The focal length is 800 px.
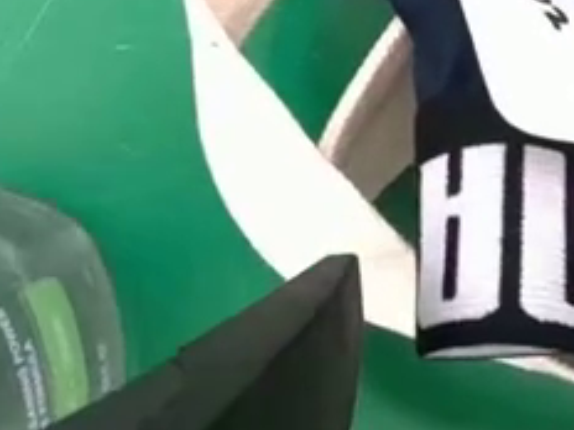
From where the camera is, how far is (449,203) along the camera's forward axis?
106 millimetres

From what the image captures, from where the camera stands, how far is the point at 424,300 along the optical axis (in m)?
0.106

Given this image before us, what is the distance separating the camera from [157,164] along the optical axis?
17.5 centimetres

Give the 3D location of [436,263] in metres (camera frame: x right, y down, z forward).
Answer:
(0.020, 0.006, 0.106)

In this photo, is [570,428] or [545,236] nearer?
[545,236]

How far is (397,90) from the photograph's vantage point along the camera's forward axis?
0.492 feet

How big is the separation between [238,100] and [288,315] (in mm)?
51

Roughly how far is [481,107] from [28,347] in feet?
0.317

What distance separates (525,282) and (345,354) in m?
0.025

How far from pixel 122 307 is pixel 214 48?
0.075 metres

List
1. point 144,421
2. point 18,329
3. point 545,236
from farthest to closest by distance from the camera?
1. point 18,329
2. point 545,236
3. point 144,421

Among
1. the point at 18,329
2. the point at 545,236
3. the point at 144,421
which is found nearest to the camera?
the point at 144,421

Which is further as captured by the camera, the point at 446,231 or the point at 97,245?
the point at 97,245

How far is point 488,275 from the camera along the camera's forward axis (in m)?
0.102

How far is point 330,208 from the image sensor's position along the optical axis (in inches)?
4.93

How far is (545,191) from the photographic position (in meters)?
0.102

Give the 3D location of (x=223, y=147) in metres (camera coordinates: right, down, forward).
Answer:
(-0.009, -0.011, 0.135)

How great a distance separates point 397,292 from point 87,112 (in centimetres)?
8.2

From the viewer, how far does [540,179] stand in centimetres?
10.2

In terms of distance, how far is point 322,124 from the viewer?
0.163m

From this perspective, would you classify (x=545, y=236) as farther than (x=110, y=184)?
No

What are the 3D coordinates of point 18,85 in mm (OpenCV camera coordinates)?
(-53, -27, 179)

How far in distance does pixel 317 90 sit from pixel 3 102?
6.6 centimetres
